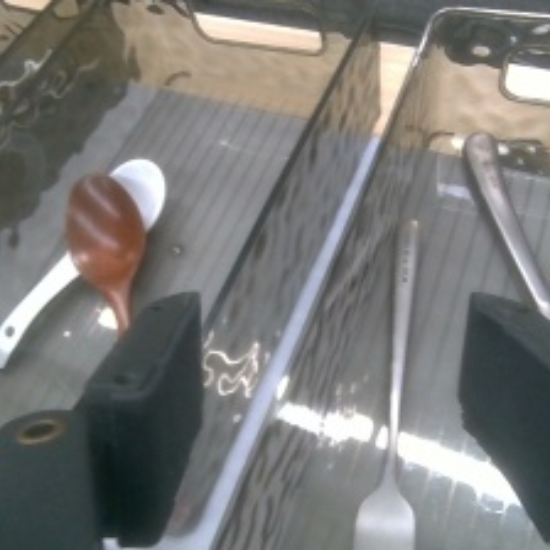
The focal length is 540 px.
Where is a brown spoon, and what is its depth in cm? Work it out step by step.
Location: (106, 232)
Edge pixels: (69, 252), (143, 252)
Apparent size = 143 - 69 = 74 px
Actual size ~ 3.8 cm
Depth = focal length * actual size / apparent size = 540 * 3.8 / 74 = 27.7 cm
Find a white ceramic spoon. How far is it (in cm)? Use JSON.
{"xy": [138, 175], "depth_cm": 29.0}
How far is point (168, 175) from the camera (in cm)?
31.9
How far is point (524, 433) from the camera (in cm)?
8.0
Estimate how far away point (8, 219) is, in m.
0.283
